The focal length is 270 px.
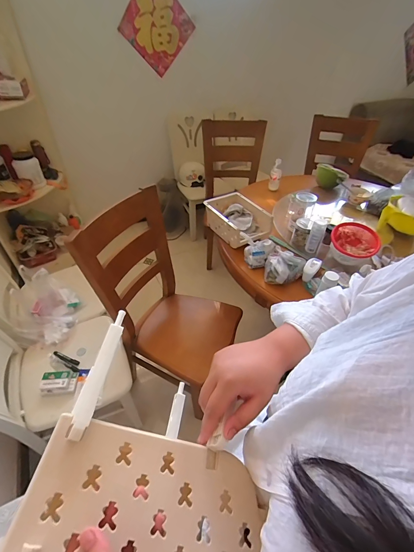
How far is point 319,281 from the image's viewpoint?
98.6 cm

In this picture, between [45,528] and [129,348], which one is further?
[129,348]

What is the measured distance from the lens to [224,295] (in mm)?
2074

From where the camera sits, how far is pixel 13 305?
4.337 feet

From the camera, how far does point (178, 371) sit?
1.13m

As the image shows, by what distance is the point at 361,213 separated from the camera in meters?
1.31

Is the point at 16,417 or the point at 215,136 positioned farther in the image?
the point at 215,136

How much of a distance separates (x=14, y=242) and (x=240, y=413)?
6.951ft

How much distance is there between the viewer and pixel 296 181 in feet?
5.21

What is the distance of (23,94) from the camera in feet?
5.04

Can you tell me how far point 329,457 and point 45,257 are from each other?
230.5cm

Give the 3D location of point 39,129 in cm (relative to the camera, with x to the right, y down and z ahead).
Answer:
(-121.0, -106.0, 198.3)

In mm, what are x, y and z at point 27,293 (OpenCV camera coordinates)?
(-830, 81, 1270)

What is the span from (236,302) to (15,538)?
1.89 metres

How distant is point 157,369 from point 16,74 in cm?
197.5

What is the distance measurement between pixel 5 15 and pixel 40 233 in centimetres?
124.5

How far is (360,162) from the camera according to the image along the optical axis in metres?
2.46

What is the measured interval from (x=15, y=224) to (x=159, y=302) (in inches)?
57.58

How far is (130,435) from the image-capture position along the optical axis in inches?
11.82

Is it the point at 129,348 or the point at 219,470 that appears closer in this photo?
the point at 219,470

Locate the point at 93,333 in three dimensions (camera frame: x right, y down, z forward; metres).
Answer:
(-0.543, 0.276, 1.309)

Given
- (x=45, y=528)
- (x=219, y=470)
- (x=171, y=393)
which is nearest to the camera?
(x=45, y=528)

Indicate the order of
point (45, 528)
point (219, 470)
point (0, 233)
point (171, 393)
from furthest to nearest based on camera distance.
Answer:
point (0, 233) → point (171, 393) → point (219, 470) → point (45, 528)
